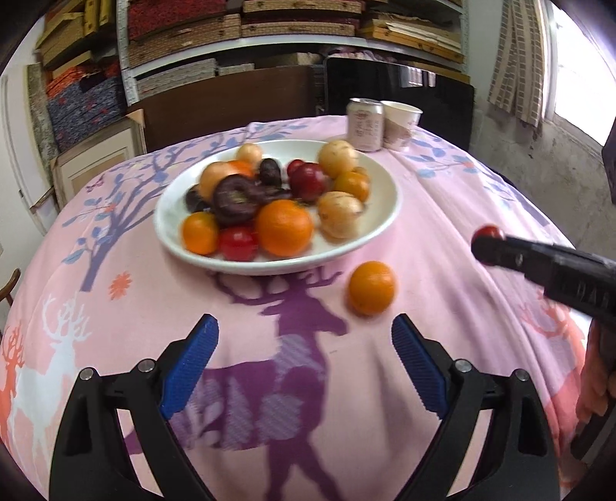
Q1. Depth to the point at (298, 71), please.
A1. 85.2 cm.

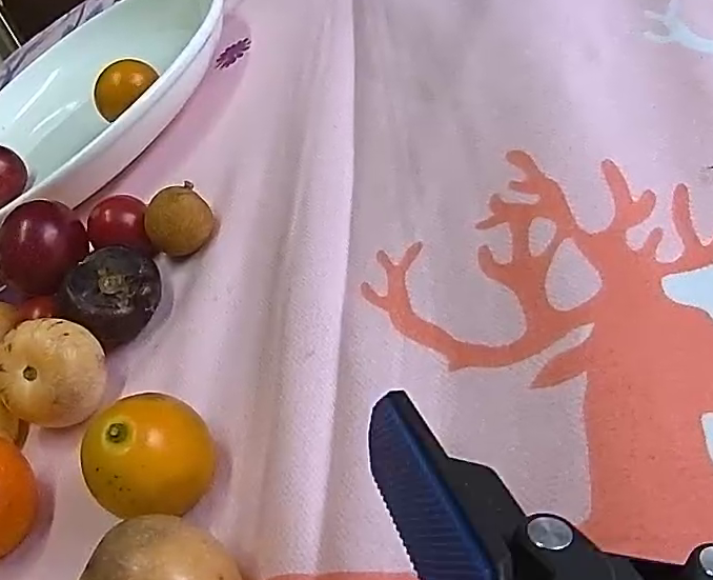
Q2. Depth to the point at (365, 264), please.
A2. 20.0 cm.

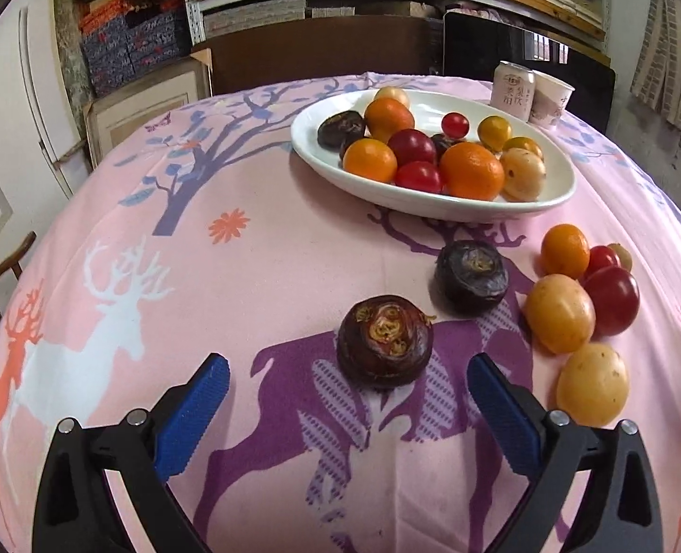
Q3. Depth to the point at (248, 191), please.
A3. 22.0 cm.

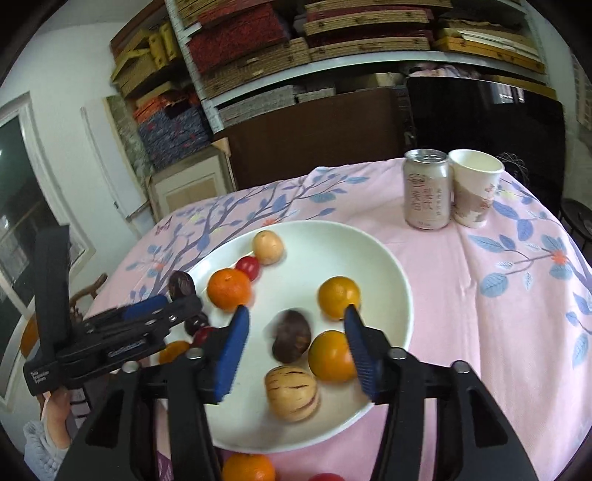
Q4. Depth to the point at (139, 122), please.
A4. 106.1 cm.

